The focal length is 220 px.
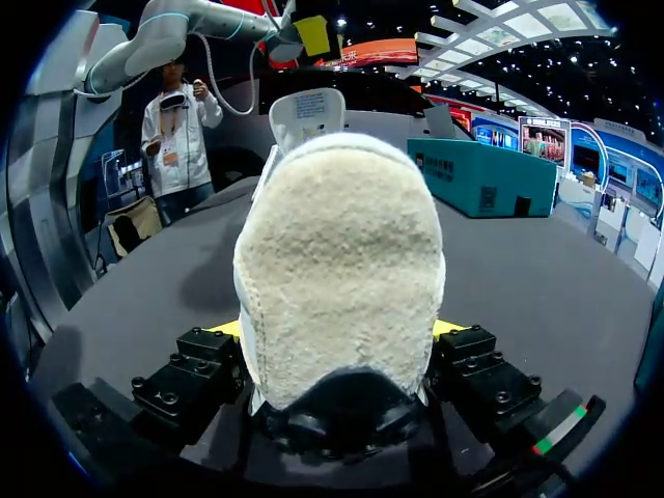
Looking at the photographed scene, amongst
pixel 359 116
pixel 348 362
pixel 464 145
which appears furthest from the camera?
pixel 359 116

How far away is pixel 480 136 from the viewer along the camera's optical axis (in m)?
4.880

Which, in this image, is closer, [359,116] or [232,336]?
[232,336]

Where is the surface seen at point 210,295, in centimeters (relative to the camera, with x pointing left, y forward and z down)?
(12.0, 18.4, 5.4)

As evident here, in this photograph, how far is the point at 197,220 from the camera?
39.3cm

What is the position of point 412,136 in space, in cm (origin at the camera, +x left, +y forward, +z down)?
(-94.2, 232.8, -124.4)

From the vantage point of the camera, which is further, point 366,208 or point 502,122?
point 502,122

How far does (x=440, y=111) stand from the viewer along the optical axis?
663mm

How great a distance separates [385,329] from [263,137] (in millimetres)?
2640

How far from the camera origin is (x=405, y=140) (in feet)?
7.701

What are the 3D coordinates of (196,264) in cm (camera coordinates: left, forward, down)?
(17.3, 23.7, 3.1)

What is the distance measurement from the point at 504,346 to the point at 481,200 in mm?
305

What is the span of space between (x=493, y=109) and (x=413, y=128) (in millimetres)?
5205

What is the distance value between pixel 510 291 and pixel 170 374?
10.18 inches

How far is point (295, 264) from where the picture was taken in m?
0.055

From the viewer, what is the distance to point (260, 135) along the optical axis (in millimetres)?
2241

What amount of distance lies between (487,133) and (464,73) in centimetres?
194.1

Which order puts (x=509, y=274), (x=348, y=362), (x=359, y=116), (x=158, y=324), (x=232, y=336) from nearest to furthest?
(x=348, y=362)
(x=232, y=336)
(x=158, y=324)
(x=509, y=274)
(x=359, y=116)

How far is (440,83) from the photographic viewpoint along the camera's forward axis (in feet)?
14.541

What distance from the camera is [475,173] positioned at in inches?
12.64

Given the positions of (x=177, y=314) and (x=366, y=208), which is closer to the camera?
(x=366, y=208)

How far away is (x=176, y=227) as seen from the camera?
0.363 m

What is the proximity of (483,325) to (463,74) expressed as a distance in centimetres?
724.6
